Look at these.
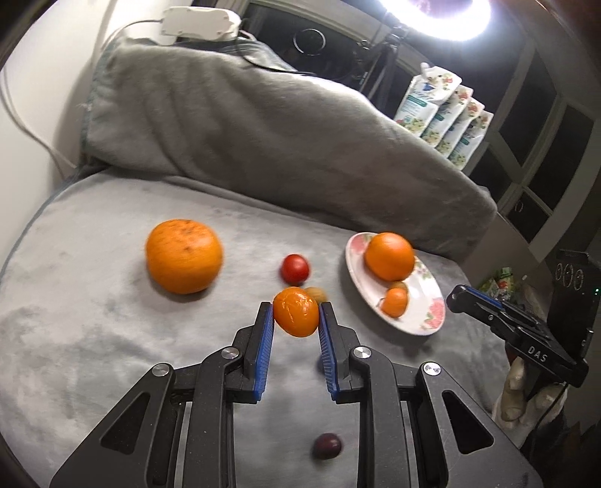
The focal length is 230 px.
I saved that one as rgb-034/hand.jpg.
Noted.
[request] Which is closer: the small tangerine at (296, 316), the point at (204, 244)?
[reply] the small tangerine at (296, 316)
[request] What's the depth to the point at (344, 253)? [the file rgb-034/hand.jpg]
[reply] approx. 0.333m
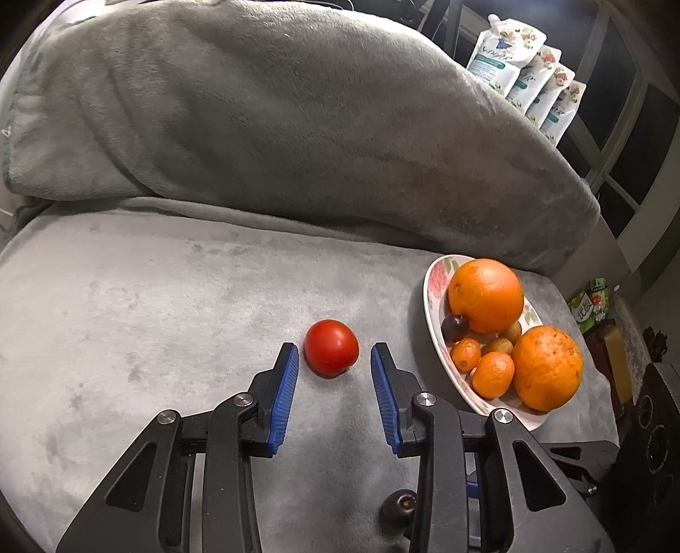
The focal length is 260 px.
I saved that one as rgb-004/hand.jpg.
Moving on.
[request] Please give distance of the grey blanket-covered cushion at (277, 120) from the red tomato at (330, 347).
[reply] approx. 0.156m
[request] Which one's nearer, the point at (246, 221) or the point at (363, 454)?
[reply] the point at (363, 454)
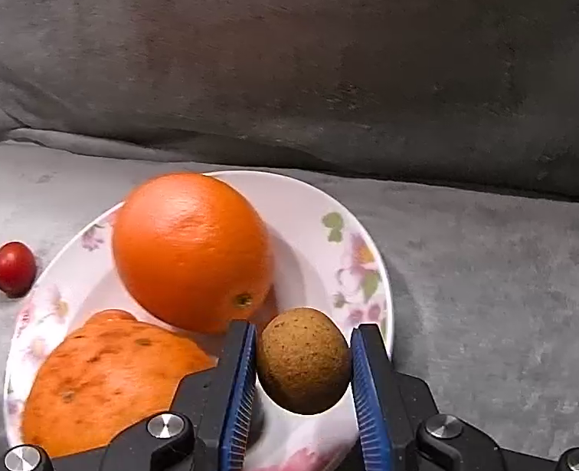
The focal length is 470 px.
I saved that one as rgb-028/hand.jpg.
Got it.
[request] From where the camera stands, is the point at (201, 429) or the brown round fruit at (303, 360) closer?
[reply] the point at (201, 429)
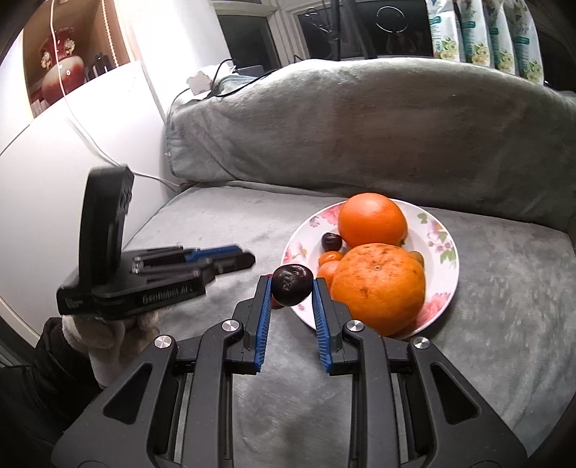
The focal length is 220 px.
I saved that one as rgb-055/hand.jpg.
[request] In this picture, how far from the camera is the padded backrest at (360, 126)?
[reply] approx. 0.247m
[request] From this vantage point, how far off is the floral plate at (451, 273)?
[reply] approx. 0.158m
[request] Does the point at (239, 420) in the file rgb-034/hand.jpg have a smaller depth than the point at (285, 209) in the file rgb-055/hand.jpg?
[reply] yes
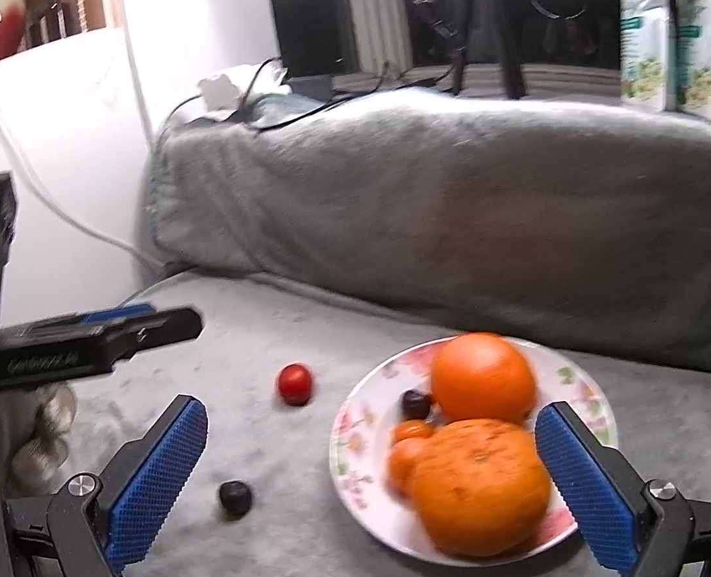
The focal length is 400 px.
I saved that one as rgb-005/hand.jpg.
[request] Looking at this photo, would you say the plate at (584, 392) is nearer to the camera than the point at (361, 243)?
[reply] yes
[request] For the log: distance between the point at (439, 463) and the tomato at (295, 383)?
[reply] approx. 0.161m
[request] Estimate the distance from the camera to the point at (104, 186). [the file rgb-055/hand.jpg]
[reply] approx. 0.104m
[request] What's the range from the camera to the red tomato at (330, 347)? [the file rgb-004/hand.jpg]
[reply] approx. 0.143m
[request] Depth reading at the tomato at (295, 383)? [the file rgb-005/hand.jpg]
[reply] approx. 0.306m
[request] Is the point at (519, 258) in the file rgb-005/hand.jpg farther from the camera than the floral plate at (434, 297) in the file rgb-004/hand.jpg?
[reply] yes
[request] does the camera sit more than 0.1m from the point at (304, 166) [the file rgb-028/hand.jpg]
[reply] yes
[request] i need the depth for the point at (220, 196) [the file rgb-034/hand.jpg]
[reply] approx. 0.320m
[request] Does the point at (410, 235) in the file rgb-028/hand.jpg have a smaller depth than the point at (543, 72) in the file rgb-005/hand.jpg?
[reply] yes
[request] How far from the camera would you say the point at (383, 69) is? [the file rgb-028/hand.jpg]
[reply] approx. 0.210m
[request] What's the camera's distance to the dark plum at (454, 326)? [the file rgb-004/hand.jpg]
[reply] approx. 0.184m
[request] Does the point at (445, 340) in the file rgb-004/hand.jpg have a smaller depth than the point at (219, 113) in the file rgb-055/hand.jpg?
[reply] yes
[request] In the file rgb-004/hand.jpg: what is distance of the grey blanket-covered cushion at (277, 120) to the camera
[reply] approx. 0.156m
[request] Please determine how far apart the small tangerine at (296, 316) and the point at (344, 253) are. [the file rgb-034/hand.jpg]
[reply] approx. 0.234m
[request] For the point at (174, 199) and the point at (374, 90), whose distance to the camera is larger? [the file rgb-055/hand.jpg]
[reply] the point at (174, 199)
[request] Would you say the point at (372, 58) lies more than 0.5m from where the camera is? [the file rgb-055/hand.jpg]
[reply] no
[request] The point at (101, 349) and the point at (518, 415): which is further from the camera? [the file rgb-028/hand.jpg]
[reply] the point at (518, 415)
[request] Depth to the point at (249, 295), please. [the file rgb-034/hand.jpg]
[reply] approx. 0.223m
